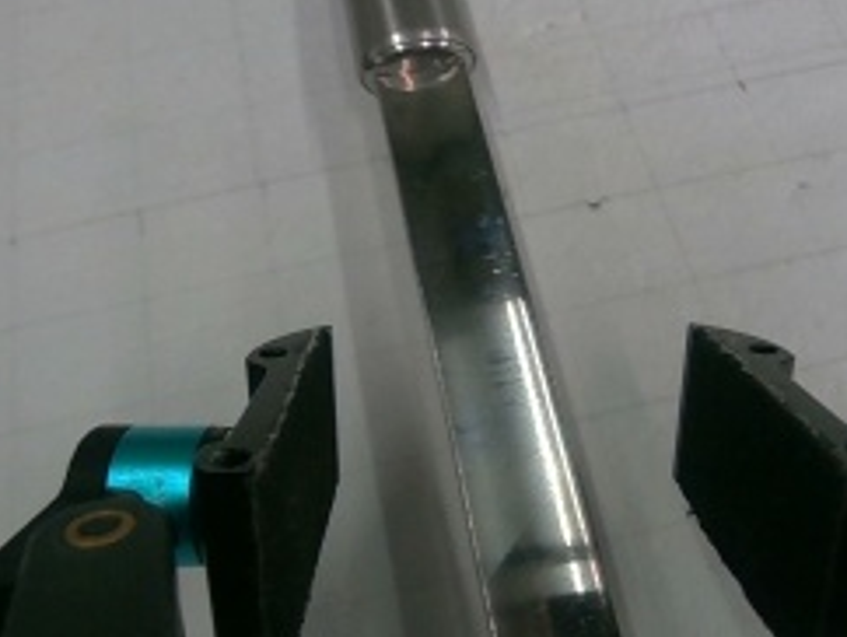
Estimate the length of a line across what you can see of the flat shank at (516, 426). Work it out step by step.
True size: about 1.7 cm
Opposite edges: (454, 441), (560, 417)
Apparent size = sqrt((560 - 454)^2 + (441 - 417)^2) = 109 px
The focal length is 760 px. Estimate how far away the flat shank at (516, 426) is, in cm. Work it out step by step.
Depth = focal length * true size / apparent size = 760 * 1.7 / 109 = 11.9 cm
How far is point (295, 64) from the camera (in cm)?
15.7
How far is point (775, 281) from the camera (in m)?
0.131
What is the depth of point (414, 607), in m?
0.114
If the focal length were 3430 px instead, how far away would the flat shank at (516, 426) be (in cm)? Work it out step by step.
Depth = focal length * true size / apparent size = 3430 * 1.7 / 109 = 53.5 cm
